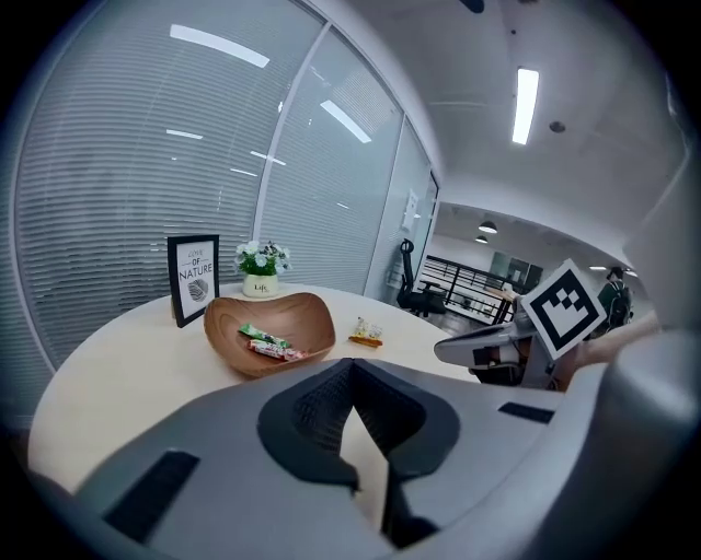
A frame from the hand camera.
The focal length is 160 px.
Which has the larger depth value, the bowl near (301, 317) or the spot at pixel (447, 321)? Answer: spot at pixel (447, 321)
So how far is the bowl near (301, 317) from the spot at pixel (463, 220)? Use cm. Number only. Answer: 429
Give an estimate of the distance between the spot at pixel (472, 153) and the spot at pixel (359, 212). Use cm. Number only. Answer: 314
